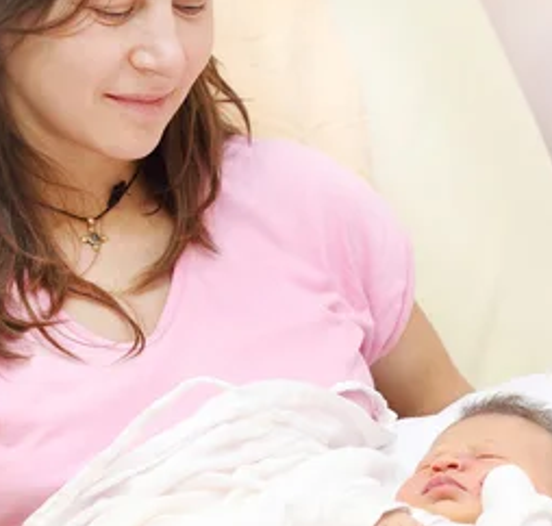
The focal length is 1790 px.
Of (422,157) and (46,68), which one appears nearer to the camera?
(46,68)

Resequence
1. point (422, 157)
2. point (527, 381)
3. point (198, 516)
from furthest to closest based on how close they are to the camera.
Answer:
point (422, 157)
point (527, 381)
point (198, 516)

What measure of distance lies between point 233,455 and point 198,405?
0.20ft

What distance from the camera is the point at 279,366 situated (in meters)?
1.39

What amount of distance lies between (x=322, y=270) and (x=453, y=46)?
1.52ft

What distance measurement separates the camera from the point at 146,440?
4.26ft

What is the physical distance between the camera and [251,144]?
1540mm

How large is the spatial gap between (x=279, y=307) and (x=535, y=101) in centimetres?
76

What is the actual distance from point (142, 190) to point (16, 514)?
31cm

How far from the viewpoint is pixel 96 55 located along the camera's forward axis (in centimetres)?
127

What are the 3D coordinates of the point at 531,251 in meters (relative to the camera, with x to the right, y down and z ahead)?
(0.25, -0.01, 1.78)

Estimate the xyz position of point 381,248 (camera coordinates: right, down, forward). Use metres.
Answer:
(0.09, -0.01, 1.52)

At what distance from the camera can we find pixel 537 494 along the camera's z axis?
4.05ft

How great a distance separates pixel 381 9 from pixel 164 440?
2.34 ft

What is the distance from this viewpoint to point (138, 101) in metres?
1.30

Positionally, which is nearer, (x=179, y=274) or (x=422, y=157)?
(x=179, y=274)

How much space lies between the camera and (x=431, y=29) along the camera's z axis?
186cm

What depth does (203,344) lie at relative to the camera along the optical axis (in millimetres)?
1365

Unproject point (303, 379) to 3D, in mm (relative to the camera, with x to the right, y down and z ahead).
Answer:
(21, 91, 1398)

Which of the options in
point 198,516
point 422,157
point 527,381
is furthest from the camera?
point 422,157

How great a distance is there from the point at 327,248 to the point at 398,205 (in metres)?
0.28

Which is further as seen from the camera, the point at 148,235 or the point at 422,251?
the point at 422,251

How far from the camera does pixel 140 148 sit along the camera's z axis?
1.32 meters
